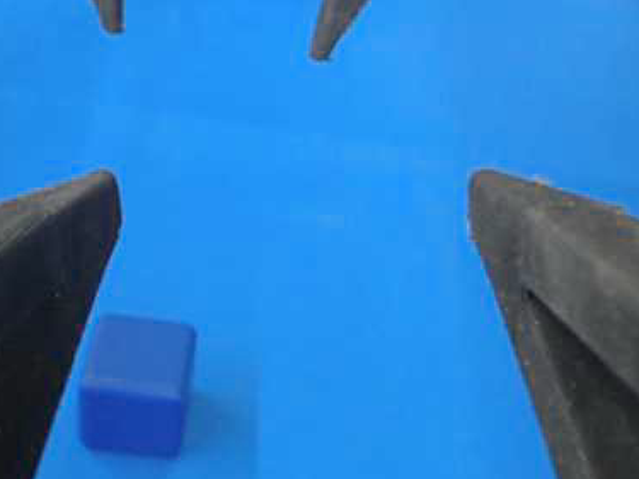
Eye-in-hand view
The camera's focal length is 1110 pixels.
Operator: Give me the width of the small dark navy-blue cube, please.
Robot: I'd say 4.1cm.
